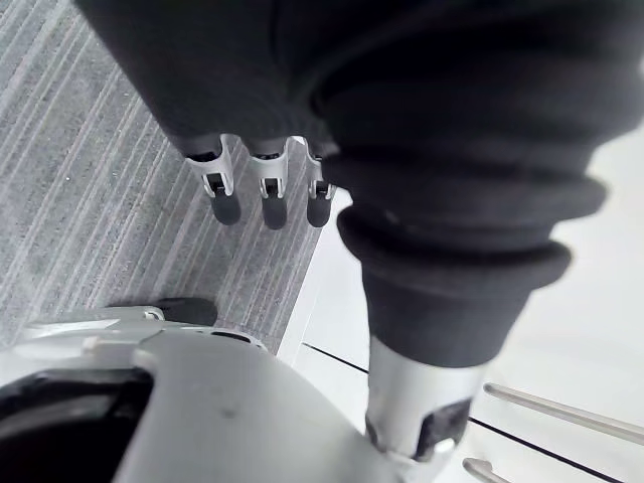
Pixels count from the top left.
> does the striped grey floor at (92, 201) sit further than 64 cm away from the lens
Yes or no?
No
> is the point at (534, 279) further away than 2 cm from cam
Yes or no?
Yes
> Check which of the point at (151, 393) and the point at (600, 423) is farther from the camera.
The point at (600, 423)
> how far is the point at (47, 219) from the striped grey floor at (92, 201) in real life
Roughly 6 cm
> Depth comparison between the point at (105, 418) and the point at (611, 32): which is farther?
The point at (105, 418)
